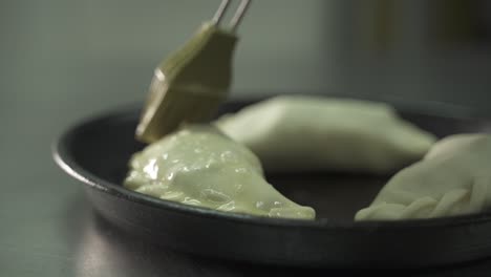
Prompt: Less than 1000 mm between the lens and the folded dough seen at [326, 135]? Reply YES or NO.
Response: YES

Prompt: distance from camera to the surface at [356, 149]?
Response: 650 mm

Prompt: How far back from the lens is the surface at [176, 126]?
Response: 595 mm

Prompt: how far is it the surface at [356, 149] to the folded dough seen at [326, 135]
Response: 19 mm

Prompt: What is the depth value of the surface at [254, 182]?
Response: 524 mm

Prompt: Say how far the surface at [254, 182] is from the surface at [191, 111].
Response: 86 mm

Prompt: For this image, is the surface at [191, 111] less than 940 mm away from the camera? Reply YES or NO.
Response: YES

